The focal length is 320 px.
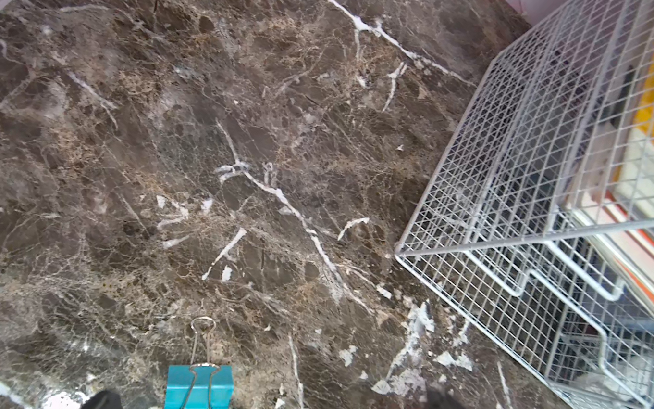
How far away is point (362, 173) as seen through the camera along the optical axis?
351 millimetres

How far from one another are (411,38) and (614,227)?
0.31 m

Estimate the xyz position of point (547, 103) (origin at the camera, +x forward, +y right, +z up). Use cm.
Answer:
(30.3, 17.5, 7.5)

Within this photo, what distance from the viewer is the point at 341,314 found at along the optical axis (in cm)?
30.8

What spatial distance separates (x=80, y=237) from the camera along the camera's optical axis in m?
0.23

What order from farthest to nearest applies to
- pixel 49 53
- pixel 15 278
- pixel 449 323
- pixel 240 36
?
pixel 449 323 → pixel 240 36 → pixel 49 53 → pixel 15 278

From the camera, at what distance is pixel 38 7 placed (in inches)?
9.91

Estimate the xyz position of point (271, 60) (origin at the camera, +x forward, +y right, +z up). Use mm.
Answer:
(336, -60, 137)

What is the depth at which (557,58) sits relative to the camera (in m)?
0.34

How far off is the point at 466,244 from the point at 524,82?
19.2 centimetres

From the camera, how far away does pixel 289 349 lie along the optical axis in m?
0.28

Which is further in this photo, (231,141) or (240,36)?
(240,36)

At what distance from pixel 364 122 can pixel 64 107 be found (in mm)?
286

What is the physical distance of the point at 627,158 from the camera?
8.19 inches

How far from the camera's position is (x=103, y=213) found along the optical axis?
23.9 centimetres

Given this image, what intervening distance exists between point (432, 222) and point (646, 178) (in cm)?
18.1

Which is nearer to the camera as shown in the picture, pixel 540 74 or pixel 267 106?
pixel 267 106

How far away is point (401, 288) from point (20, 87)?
0.38 meters

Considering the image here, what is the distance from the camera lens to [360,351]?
30.7 centimetres

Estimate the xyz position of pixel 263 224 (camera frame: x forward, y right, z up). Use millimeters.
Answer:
(294, -60, -18)

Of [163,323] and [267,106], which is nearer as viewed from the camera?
[163,323]

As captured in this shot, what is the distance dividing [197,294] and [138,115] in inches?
6.20

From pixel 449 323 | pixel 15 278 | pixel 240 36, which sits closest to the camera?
pixel 15 278
